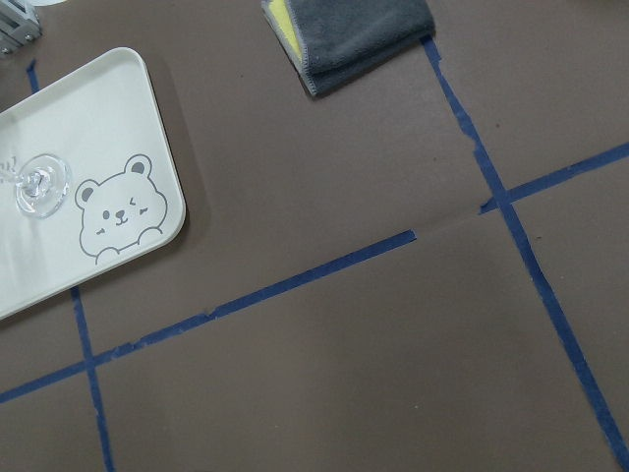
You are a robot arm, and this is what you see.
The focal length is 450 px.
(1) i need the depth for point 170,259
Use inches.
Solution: It's about 16.8 inches away.
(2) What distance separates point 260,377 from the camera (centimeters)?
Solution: Roughly 38.2 centimeters.
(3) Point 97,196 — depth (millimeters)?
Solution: Point 97,196 sits about 460 millimeters away.
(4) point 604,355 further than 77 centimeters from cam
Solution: nope
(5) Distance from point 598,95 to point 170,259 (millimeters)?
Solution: Around 384 millimeters, point to point.
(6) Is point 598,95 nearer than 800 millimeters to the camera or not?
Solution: yep
